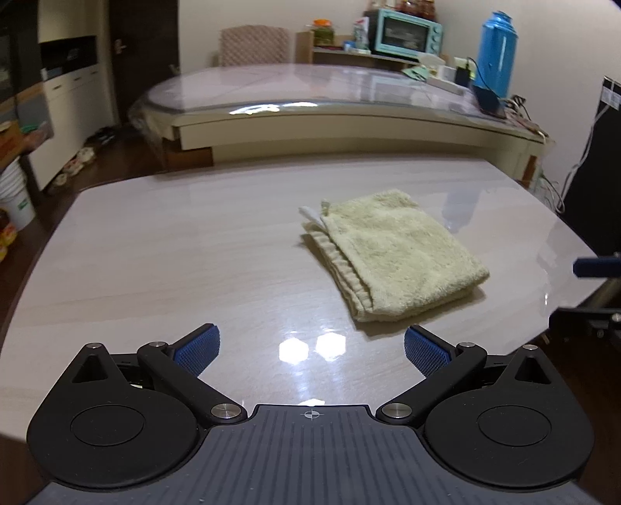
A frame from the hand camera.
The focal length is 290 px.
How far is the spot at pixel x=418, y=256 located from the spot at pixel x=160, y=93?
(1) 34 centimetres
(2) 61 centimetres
2
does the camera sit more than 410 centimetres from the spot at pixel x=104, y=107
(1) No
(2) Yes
1
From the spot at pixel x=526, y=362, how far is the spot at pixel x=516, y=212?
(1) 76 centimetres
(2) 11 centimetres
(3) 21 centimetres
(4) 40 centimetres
4
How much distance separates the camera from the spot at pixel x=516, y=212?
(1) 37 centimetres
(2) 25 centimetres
1
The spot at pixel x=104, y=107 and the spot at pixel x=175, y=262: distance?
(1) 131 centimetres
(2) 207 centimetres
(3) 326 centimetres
3
